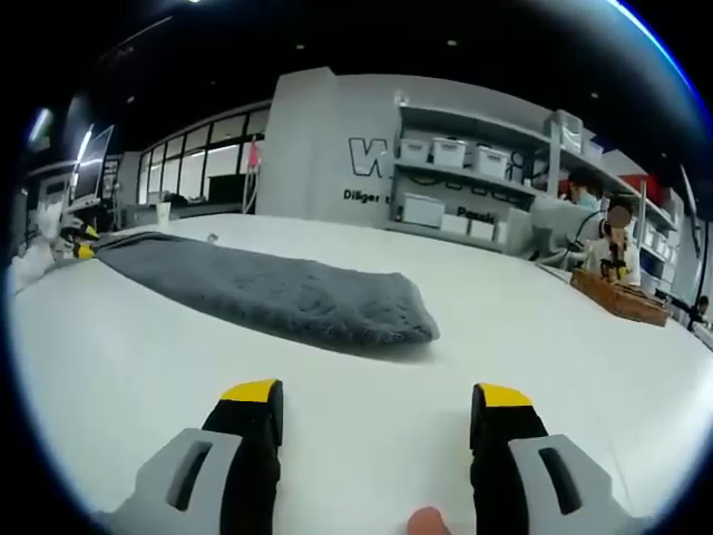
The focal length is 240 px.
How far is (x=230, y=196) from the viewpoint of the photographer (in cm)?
339.6

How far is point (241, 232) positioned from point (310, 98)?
8.997ft

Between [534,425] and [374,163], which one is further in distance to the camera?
[374,163]

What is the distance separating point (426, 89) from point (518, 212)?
2.098 m

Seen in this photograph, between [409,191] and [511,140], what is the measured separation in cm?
131.5

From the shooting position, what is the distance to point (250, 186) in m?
2.547

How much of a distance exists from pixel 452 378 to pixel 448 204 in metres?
2.554

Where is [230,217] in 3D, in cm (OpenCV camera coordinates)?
(-62.7, -27.1, 91.5)

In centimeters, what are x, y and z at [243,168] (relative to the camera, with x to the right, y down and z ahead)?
(-215.2, -187.6, 334.7)

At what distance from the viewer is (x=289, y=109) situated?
2.320 metres

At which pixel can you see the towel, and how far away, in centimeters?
(267, 292), 21.6 centimeters

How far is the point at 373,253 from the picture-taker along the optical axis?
49.0 centimetres

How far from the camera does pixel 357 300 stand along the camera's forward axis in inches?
8.98

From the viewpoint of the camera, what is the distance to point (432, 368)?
0.509ft

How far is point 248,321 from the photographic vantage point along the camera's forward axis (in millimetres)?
181

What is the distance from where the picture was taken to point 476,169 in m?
1.721

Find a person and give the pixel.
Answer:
[621, 247]

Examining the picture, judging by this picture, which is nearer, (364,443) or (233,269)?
(364,443)

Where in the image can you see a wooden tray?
[618,299]

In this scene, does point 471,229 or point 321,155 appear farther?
point 321,155
